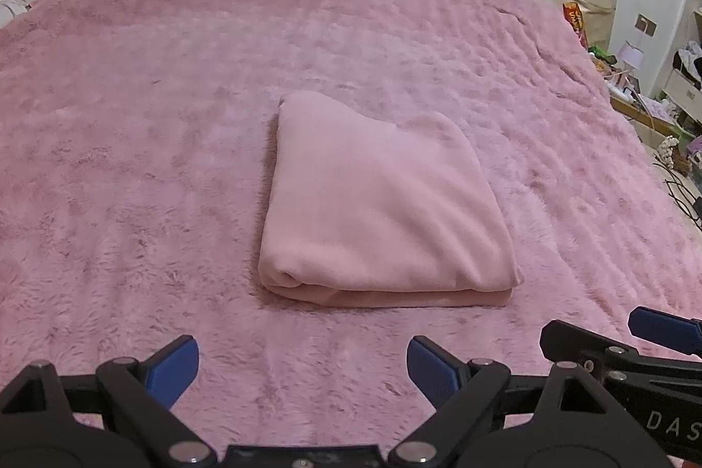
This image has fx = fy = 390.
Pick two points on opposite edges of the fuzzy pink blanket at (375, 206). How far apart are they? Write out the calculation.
Real size ≈ 23.1 cm
Opposite edges: (271, 192), (503, 223)
Size in pixels = √((503 − 271)² + (223 − 192)²) = 234 px
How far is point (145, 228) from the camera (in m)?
0.36
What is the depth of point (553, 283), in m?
0.36
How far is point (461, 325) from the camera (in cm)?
32.5
